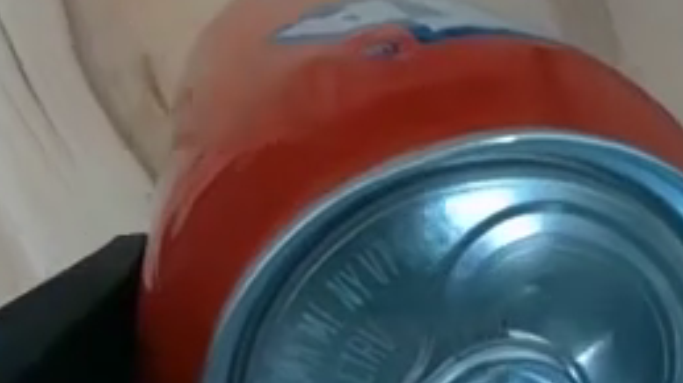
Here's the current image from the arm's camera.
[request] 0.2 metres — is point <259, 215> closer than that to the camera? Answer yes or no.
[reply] yes
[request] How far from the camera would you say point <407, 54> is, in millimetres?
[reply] It's roughly 85 millimetres from the lens.
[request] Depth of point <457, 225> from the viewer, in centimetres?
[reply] 7.7 centimetres.
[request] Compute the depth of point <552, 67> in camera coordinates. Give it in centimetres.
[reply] 8.2 centimetres.
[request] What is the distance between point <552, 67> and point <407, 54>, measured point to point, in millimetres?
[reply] Roughly 14 millimetres in a straight line.
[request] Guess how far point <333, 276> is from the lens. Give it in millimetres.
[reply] 76 millimetres.
